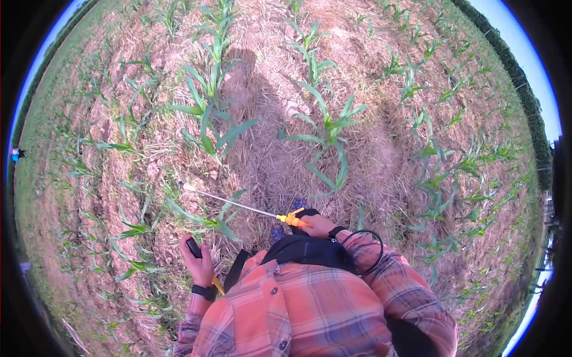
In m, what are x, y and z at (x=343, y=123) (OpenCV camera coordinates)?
(0.329, -0.345, 0.998)

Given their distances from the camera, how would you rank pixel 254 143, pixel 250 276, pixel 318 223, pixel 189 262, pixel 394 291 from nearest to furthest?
1. pixel 394 291
2. pixel 250 276
3. pixel 189 262
4. pixel 318 223
5. pixel 254 143

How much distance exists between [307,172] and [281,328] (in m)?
1.12

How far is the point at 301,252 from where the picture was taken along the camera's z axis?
36.8 cm

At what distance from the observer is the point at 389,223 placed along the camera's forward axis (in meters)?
1.17

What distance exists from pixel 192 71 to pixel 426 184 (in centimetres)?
197.5

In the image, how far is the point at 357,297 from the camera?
199mm

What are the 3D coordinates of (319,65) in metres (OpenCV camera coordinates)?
(0.228, -0.833, 1.093)

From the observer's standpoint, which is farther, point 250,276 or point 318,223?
point 318,223

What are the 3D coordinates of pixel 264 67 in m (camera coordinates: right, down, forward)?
(-0.197, -0.984, 1.324)

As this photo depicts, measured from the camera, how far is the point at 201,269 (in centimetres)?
35.1

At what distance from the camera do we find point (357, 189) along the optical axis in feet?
3.95

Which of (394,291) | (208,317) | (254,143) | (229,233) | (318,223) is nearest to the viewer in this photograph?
(208,317)

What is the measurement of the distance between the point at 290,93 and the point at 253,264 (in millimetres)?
1260

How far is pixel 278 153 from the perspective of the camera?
1248 millimetres

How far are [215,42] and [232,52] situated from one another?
0.22 meters

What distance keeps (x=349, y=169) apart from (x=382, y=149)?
1.117 feet

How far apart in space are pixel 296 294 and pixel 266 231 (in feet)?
3.24

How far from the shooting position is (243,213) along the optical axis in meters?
1.18

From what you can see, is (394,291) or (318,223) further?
(318,223)

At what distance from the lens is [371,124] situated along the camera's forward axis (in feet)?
4.13

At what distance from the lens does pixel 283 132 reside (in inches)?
49.77

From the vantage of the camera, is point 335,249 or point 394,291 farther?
point 335,249
